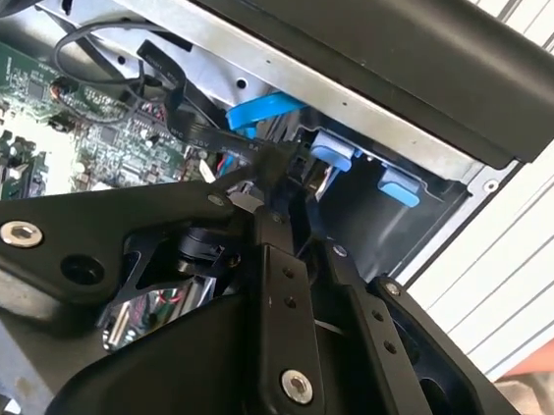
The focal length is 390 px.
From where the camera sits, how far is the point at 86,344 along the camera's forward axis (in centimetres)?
6.7

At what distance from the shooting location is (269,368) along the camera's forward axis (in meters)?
0.067

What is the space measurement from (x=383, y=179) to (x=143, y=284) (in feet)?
0.327

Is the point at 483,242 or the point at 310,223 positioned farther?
the point at 483,242

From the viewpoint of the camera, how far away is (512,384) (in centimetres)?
62.8

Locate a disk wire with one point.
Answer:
(243, 145)

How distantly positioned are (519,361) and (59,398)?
489 millimetres

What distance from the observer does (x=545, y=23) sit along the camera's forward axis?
10.12 inches

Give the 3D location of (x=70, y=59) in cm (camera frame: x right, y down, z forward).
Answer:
(-15.5, -11.1, 28.7)

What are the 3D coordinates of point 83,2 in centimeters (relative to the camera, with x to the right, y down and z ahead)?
(-9.3, -9.9, 18.5)

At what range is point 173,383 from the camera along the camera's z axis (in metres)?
0.064

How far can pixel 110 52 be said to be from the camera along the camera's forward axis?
0.284 meters

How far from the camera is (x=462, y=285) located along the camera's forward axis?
370 millimetres

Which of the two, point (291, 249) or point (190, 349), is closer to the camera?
point (190, 349)

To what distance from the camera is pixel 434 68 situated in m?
0.123

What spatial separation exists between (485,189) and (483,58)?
46 millimetres

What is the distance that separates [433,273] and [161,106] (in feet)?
0.923

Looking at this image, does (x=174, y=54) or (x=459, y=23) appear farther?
(x=174, y=54)

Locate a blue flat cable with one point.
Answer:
[257,111]
